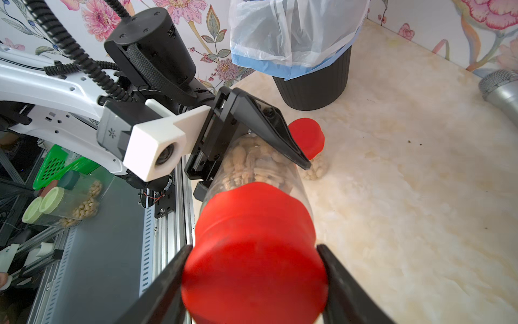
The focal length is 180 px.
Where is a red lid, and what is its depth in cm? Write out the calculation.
Pixel: (254, 277)
Edge pixels: (190, 253), (317, 253)
Size in pixels = 317 − 190 = 127 px
Physical size ≈ 5.3 cm
Depth = focal length × physical size ÷ size in pixels = 180 × 5.3 ÷ 127 = 7.5 cm
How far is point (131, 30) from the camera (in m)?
0.165
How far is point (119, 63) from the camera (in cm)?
16.8
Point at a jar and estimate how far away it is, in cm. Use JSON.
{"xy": [63, 203], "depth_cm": 59.1}
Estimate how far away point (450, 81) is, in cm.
38.6
